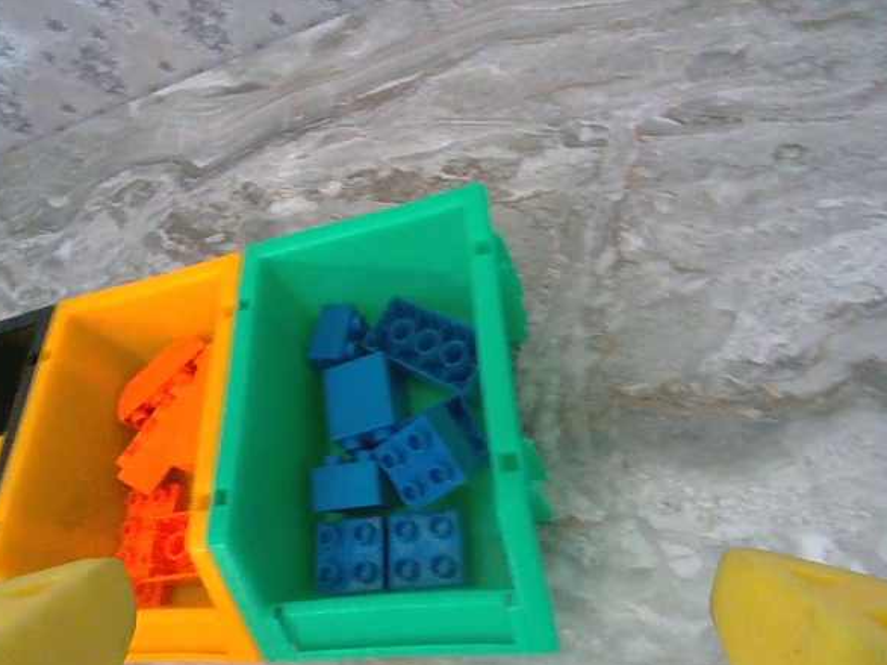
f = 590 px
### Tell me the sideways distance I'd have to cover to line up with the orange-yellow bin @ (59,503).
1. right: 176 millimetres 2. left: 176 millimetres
2

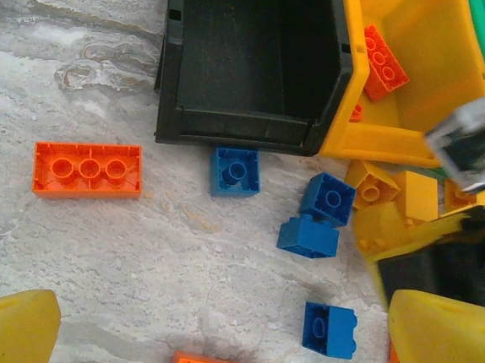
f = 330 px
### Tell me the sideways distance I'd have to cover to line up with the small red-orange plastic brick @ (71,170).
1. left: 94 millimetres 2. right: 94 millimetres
1

